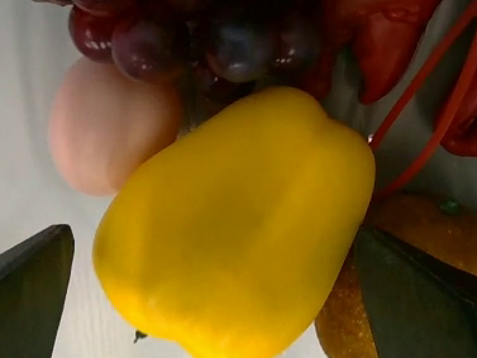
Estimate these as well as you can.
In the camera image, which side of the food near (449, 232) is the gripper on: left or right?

left

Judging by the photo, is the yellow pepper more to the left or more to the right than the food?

left

